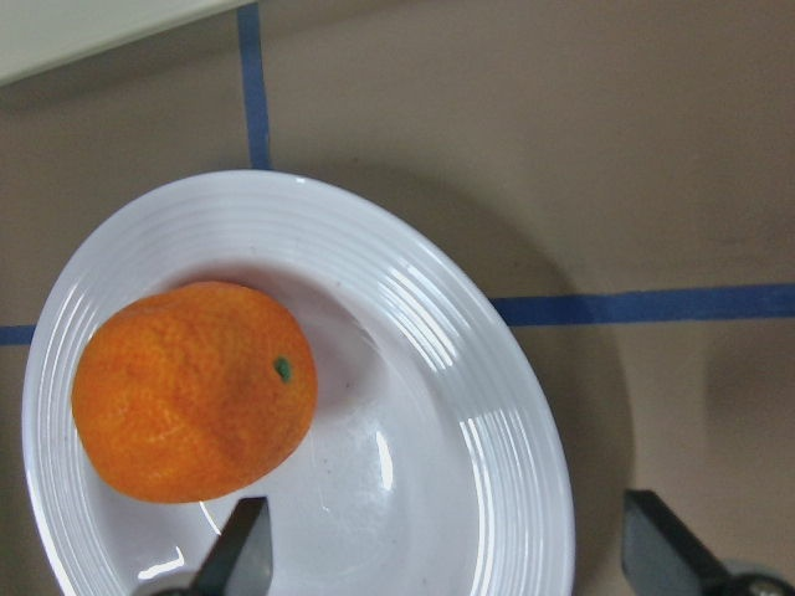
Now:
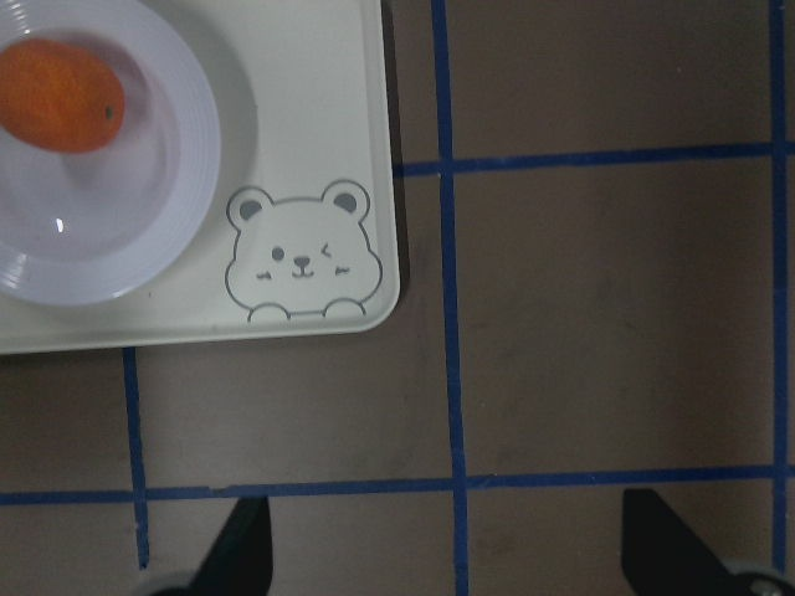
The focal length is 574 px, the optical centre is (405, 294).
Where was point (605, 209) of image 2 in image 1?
out of view
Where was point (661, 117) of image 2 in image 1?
out of view
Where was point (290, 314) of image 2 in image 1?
out of view
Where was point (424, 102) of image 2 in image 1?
out of view
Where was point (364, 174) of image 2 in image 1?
out of view
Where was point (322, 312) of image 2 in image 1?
out of view
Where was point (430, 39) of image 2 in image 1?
out of view
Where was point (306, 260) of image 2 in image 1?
out of view
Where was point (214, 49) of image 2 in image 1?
out of view
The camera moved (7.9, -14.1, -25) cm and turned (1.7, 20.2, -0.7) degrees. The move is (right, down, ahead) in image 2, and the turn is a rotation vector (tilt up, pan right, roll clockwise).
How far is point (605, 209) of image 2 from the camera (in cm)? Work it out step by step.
In image 1: out of view, so can't triangulate
Estimated depth: about 42.1 cm
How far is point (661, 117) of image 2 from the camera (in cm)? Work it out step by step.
In image 1: out of view, so can't triangulate
Estimated depth: about 41.4 cm
